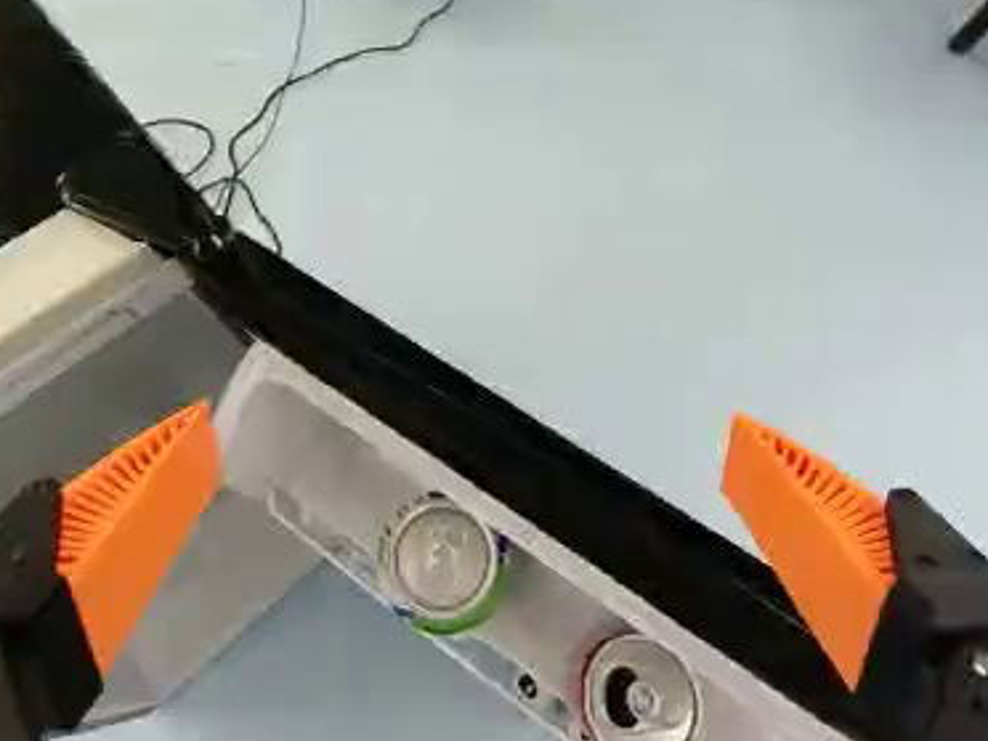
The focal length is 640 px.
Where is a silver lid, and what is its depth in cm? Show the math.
Pixel: (641, 689)
Edges: (585, 702), (699, 702)
Apparent span = 699 - 585 = 114 px
Real span ≈ 5.1 cm
Distance = focal length · real span / apparent span = 640 · 5.1 / 114 = 28.6 cm
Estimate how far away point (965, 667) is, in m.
0.102
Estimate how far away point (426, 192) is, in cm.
132.7
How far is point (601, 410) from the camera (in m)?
1.095
